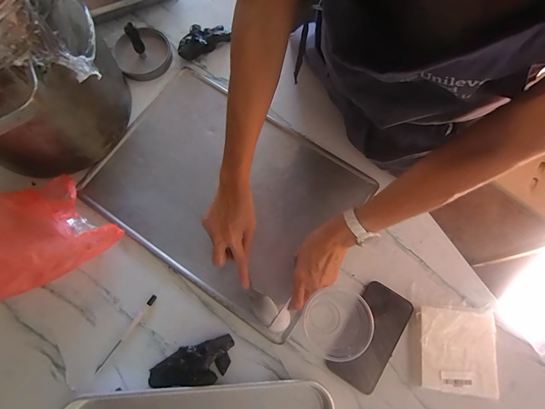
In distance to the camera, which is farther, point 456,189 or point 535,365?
point 535,365

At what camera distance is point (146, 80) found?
60.2 centimetres

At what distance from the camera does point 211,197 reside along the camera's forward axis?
22.05 inches

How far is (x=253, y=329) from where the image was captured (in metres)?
0.49

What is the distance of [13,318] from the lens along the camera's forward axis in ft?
1.57

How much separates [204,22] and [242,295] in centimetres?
58.0

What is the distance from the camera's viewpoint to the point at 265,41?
356mm

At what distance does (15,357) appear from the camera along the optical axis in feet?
1.51

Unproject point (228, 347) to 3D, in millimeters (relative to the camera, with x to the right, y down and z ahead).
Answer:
(-71, 226, 479)

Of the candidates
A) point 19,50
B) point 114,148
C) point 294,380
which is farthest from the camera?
point 114,148

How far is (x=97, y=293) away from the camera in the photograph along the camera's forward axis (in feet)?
1.62

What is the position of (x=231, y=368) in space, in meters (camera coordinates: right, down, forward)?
(-0.065, 0.256, 0.475)

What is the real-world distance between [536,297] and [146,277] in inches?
74.54

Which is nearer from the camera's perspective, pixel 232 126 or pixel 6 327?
pixel 232 126

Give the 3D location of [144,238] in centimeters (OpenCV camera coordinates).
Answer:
(-22.0, 5.8, 51.4)

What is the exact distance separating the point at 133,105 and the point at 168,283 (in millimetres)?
345

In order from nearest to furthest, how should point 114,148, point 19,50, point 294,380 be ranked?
1. point 19,50
2. point 294,380
3. point 114,148

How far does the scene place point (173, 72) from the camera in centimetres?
61.9

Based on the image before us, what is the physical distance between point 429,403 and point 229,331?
327mm

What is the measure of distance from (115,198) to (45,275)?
0.16 metres

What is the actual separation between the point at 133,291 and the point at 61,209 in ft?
0.56

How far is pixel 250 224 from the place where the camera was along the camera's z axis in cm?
45.6

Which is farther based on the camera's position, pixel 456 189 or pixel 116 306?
pixel 116 306
